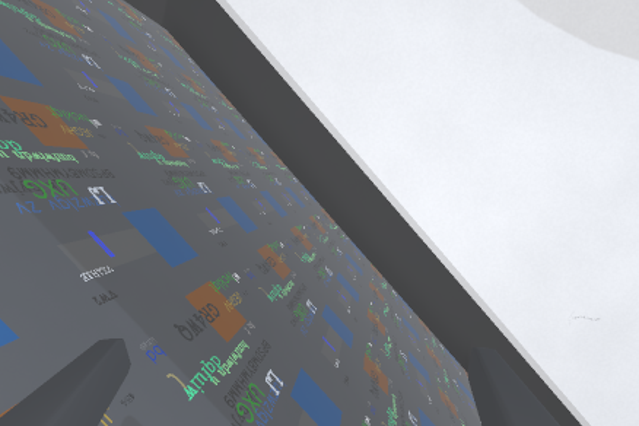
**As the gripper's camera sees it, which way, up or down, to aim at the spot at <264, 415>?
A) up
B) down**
B

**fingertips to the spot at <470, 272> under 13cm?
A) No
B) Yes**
B

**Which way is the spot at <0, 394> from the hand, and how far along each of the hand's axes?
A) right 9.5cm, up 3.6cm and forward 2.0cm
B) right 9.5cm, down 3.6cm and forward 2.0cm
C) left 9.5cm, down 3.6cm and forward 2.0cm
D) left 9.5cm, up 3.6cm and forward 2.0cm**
C

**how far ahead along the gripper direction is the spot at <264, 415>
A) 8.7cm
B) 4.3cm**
A

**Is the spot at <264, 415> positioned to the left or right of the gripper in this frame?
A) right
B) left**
B

